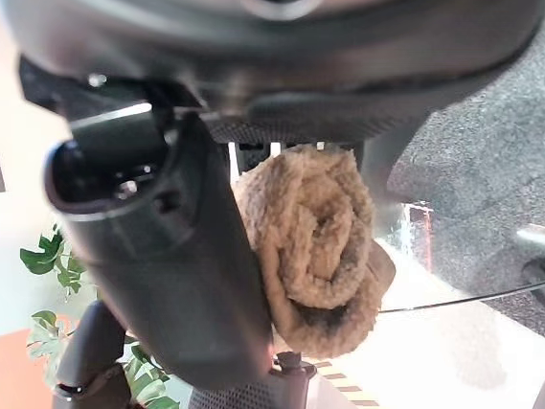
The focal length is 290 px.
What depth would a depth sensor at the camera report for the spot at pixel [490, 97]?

around 0.531m

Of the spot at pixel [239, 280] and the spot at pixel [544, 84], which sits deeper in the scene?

the spot at pixel [544, 84]

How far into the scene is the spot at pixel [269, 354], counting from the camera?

around 0.086m

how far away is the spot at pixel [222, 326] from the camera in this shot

around 0.072m

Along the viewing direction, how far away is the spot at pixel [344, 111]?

around 0.061m

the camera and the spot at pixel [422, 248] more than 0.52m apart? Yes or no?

yes

